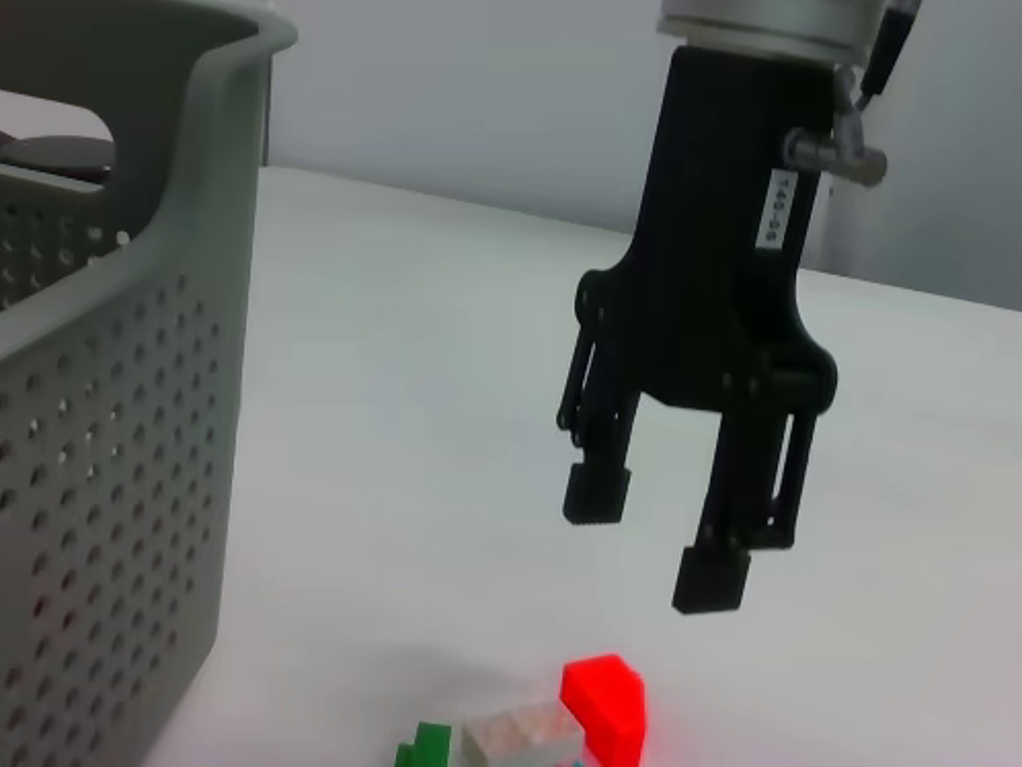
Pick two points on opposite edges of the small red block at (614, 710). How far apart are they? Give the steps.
Real size ≈ 2.2 cm
Endpoints: (571, 710), (645, 710)
Size in pixels = 645 − 571 = 74 px
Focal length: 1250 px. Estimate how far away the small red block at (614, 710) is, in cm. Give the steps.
Distance from the camera = focal length × real size / size in pixels = 1250 × 2.2 / 74 = 37.2 cm
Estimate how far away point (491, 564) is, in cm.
45.2
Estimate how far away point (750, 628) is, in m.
0.433
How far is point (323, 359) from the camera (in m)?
0.603
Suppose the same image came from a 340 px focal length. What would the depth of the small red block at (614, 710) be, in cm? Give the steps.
Distance from the camera = focal length × real size / size in pixels = 340 × 2.2 / 74 = 10.1 cm
